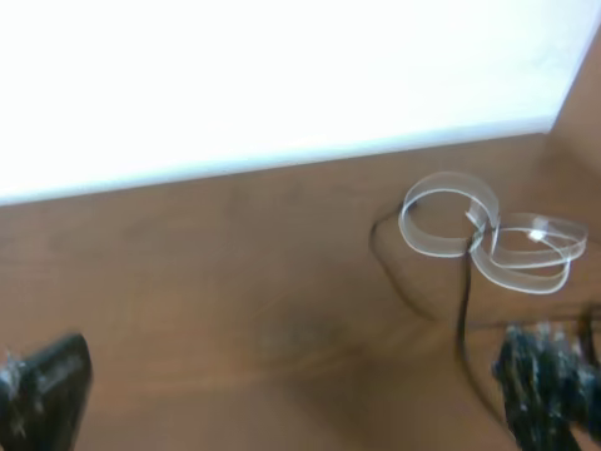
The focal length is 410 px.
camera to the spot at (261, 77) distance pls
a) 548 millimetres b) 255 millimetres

a

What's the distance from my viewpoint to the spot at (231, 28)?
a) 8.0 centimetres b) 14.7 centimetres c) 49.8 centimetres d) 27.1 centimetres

c

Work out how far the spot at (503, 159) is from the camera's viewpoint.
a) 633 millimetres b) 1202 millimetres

a

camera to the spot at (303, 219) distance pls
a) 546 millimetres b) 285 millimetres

a

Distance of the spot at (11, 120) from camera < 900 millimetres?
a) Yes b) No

a

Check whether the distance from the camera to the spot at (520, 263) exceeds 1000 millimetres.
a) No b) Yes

a

